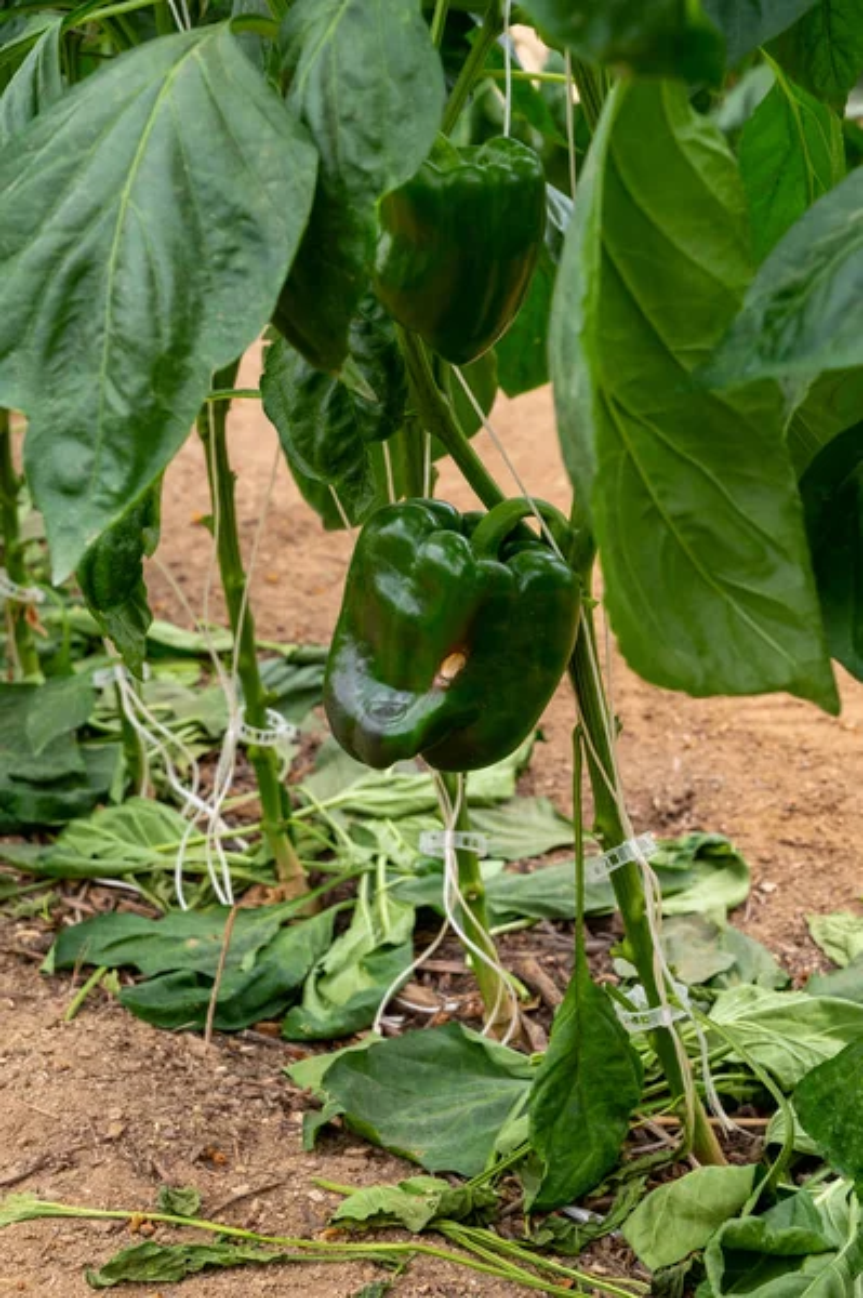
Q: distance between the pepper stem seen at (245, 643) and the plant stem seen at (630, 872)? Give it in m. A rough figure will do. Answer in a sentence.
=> Taking depth into account, the pepper stem seen at (245, 643) and the plant stem seen at (630, 872) are 0.37 m apart.
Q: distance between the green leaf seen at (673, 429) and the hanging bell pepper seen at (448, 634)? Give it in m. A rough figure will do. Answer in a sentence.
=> Taking depth into account, the green leaf seen at (673, 429) and the hanging bell pepper seen at (448, 634) are 0.16 m apart.
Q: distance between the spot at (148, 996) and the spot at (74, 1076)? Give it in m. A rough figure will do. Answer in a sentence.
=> Taking depth into account, the spot at (148, 996) and the spot at (74, 1076) are 0.08 m apart.
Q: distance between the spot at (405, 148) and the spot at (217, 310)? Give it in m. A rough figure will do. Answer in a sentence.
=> Taking depth into account, the spot at (405, 148) and the spot at (217, 310) are 0.07 m apart.
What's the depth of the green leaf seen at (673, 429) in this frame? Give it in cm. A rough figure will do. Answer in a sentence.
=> From the viewpoint of this photo, the green leaf seen at (673, 429) is 71 cm away.
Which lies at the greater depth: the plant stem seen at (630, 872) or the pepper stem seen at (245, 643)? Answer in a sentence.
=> Depth comparison of the plant stem seen at (630, 872) and the pepper stem seen at (245, 643): the farther is the pepper stem.
